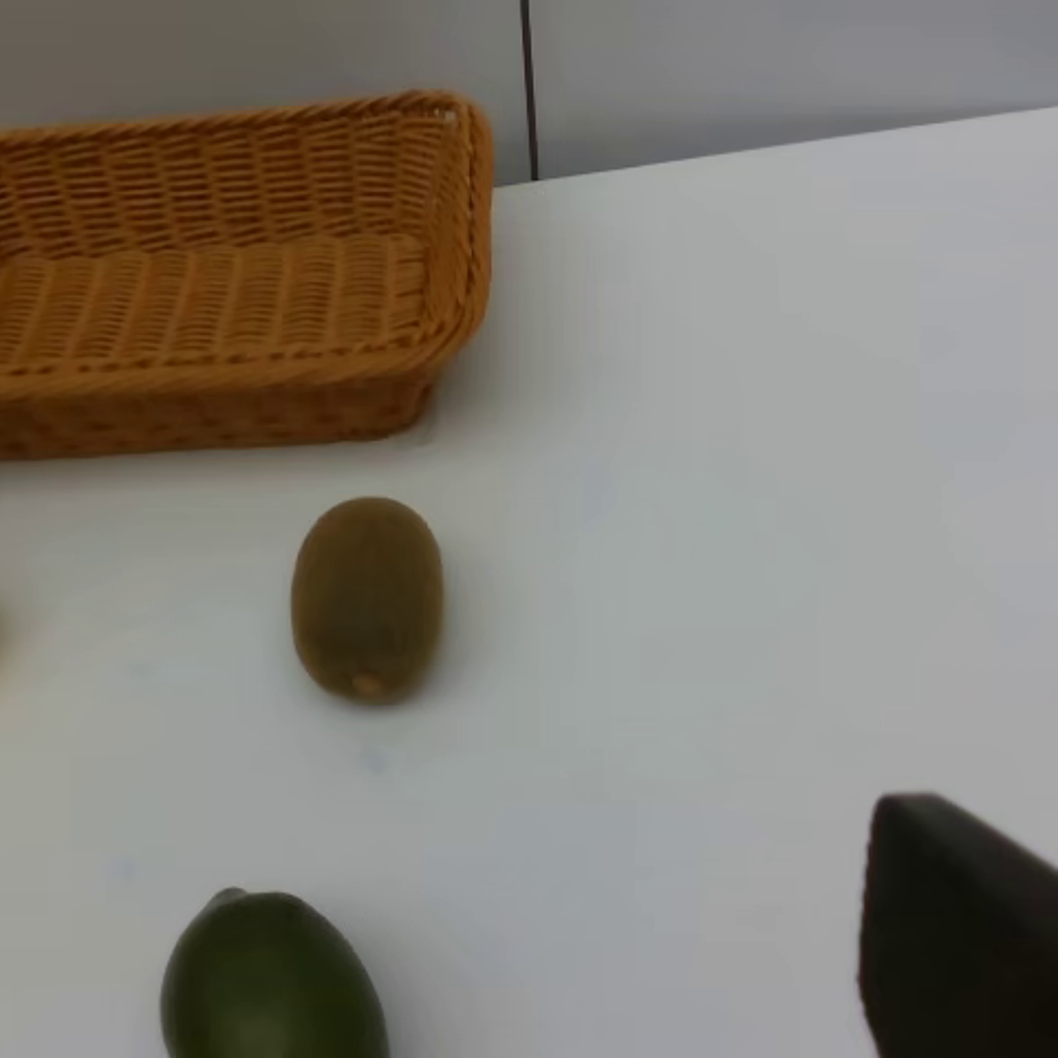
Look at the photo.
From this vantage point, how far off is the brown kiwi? About 17.5 inches.
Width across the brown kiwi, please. About 2.1 inches, judging by the image.
